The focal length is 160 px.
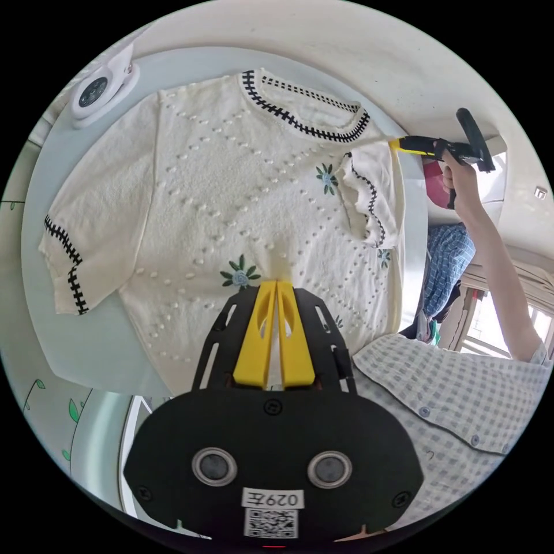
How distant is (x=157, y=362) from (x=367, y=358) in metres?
0.35

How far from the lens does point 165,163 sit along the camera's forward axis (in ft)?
0.36

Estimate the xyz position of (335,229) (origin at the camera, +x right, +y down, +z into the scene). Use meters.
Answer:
(0.073, -0.070, 0.208)

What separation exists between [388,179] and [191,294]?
13.92 inches

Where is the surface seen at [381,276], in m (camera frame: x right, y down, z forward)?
(0.193, -0.009, 0.278)

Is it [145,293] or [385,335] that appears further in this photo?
[385,335]

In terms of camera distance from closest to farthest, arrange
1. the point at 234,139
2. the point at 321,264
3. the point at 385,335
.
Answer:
1. the point at 234,139
2. the point at 321,264
3. the point at 385,335

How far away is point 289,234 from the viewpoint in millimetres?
183

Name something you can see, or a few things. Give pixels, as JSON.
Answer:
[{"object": "pale blue table", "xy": [86, 346]}, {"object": "white clip-on fan", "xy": [95, 95]}, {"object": "checked shirt", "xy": [450, 415]}]

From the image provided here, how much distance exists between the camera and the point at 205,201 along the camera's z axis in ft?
0.46

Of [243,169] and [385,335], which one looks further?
[385,335]

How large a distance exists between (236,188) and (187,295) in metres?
0.12

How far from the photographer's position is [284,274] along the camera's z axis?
191 mm

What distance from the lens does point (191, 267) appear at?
0.15m

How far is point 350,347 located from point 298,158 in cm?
31.7

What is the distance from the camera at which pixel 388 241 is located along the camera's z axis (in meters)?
0.25

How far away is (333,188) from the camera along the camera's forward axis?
19.3cm

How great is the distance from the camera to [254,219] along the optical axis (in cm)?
16.3
